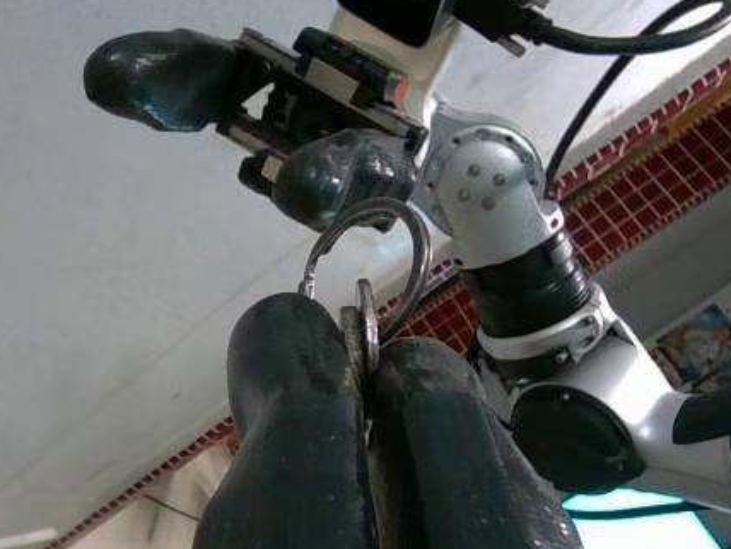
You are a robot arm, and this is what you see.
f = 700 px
Is point column 134, row 171 located more distant from the camera compared to the keys at column 364, row 291? (Y/N)
Y.
Who's closer to the camera, point column 417, row 41 or point column 543, row 202?
Point column 417, row 41.
What is the distance between the camera and point column 320, row 62? I need it in centimeters. Roughly is fine.
Around 24 cm.
Depth of point column 152, row 12 from the viewer? I need it in centimeters. Roughly is fine.
Around 41 cm.
Which has the larger distance to the camera, point column 98, row 322 or point column 726, row 484?
Point column 98, row 322.
Tell me the distance between point column 543, row 202 and point column 152, row 12. I need it in centimeters. Roughly is fine.
Around 26 cm.
dist point column 417, row 41 to the keys at column 364, row 291? I need it in centimeters. Roughly is fine.
Around 15 cm.
